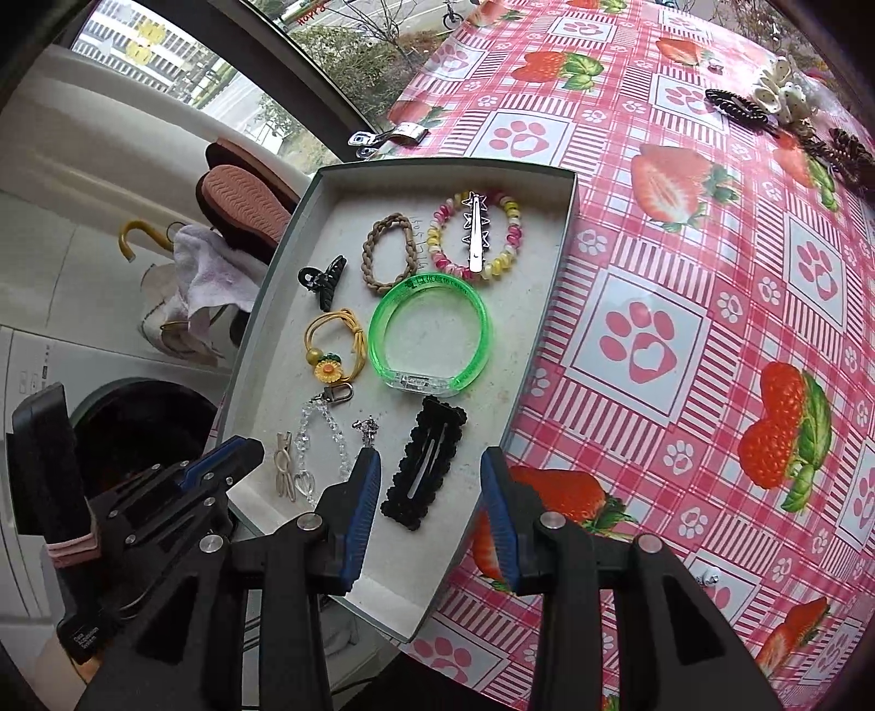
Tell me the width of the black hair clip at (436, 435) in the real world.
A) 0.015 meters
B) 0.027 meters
B
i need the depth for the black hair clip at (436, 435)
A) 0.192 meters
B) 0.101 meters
A
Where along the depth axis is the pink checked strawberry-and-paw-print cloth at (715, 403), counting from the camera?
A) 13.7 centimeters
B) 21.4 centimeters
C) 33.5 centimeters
A
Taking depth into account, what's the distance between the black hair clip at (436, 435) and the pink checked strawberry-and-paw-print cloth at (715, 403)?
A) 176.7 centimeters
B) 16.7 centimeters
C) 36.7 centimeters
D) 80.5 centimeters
B
